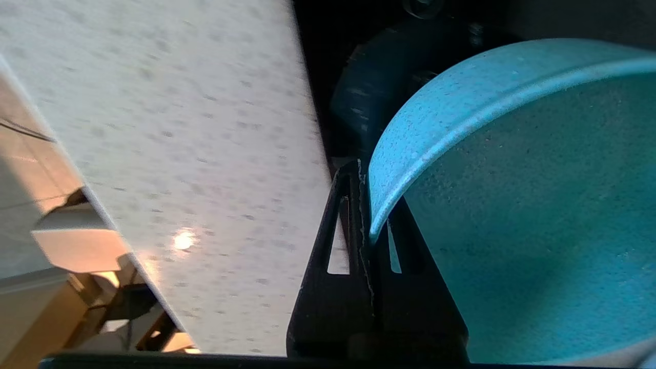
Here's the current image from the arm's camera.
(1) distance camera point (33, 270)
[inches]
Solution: About 45.0 inches.
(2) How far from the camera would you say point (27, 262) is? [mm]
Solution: About 1127 millimetres.
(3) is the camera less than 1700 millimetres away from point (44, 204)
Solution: Yes.
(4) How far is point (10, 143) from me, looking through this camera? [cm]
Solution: About 94.1 centimetres.
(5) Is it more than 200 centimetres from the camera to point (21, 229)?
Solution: No.
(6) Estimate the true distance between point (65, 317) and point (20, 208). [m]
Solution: About 0.376 metres.
